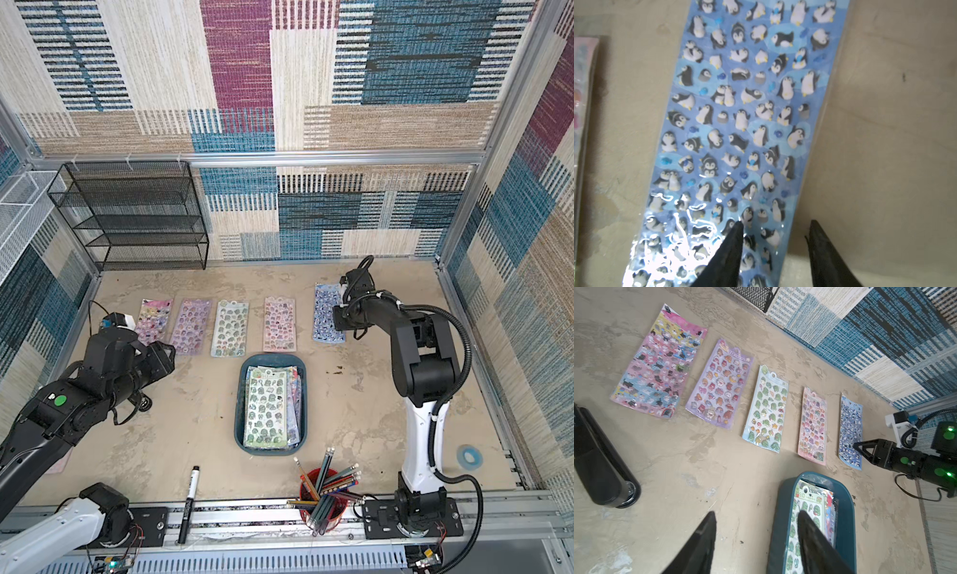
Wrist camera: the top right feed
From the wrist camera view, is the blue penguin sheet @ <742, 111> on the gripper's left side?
yes
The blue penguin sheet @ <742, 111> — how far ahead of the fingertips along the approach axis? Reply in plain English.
Moving straight along its axis, the tool tip reaches the level of the blue penguin sheet @ <742, 111> after 3 cm.
